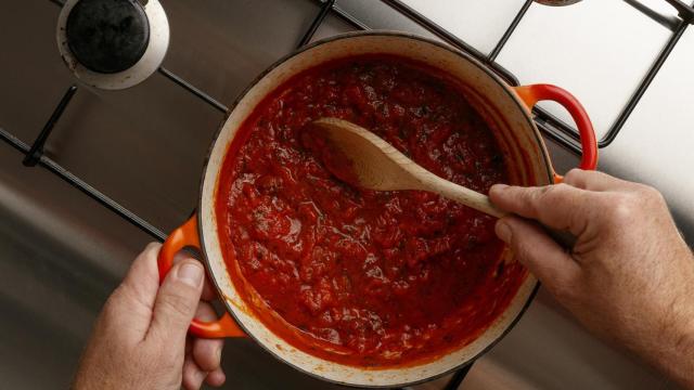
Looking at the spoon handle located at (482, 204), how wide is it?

12 mm

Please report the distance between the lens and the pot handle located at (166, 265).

644 mm

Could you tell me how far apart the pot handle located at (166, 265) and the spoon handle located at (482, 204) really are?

230 mm

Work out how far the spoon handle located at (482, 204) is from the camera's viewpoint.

625 mm

